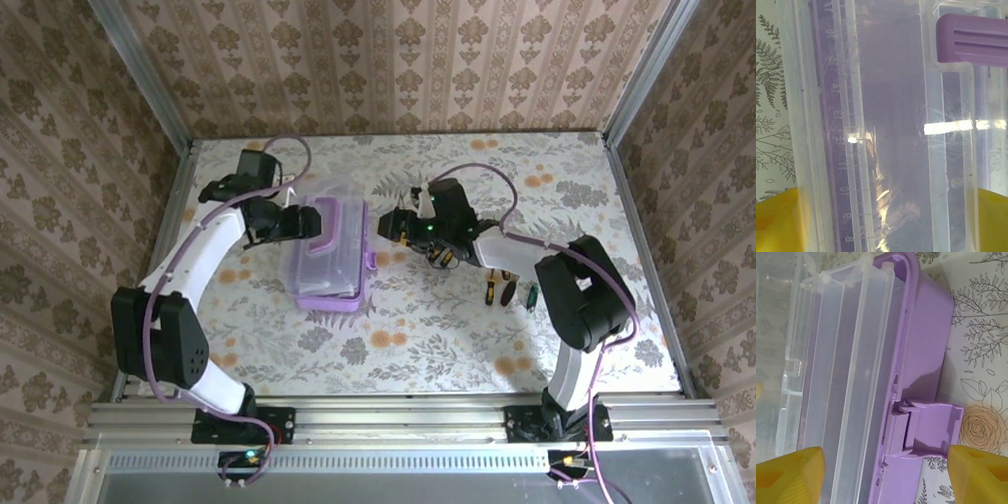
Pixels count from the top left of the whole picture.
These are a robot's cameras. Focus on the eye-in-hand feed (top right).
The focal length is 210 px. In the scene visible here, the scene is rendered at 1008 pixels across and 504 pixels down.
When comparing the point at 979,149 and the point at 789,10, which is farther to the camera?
the point at 979,149

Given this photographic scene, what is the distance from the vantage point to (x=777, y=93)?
0.682 ft

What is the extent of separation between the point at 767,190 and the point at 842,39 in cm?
17.2

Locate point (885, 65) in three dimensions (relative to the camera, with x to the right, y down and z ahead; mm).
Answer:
(4, -64, 215)

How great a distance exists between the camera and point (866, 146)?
0.213 m

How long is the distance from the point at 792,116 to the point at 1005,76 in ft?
0.921

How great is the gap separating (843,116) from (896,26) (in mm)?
110

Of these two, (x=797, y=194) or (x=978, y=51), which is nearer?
(x=797, y=194)

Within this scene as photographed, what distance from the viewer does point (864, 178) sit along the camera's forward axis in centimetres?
21.4

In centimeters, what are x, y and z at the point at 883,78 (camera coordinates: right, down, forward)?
(0.2, -5.0, 21.5)

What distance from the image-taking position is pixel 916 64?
0.725 ft

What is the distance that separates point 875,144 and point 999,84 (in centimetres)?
19.9

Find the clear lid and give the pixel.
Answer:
(890, 105)

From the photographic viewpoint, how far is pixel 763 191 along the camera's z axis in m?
0.211

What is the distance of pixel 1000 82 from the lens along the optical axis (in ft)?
0.918

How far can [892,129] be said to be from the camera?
216 millimetres

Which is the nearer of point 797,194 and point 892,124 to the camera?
point 797,194

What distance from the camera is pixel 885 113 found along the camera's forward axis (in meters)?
0.215
